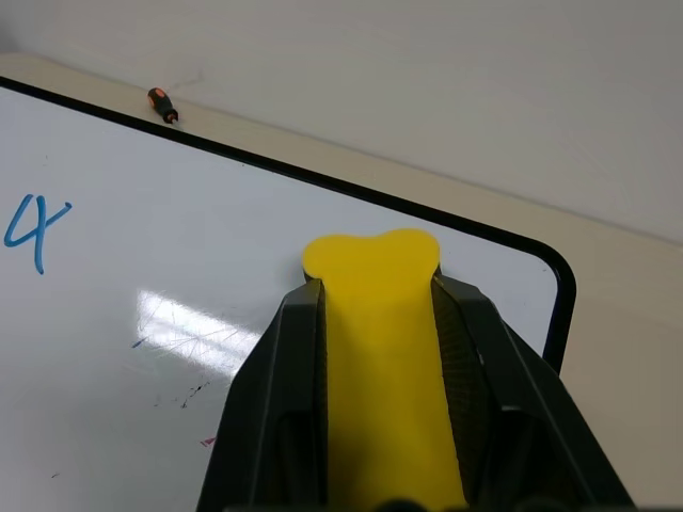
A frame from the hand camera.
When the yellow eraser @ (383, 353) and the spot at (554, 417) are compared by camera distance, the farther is the yellow eraser @ (383, 353).
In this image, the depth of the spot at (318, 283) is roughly 101 mm.
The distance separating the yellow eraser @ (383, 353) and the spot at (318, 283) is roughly 22 mm.
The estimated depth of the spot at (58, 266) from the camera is 143 mm.
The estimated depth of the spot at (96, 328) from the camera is 133 mm.
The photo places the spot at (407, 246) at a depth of 109 mm.
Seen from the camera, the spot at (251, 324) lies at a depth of 130 mm.
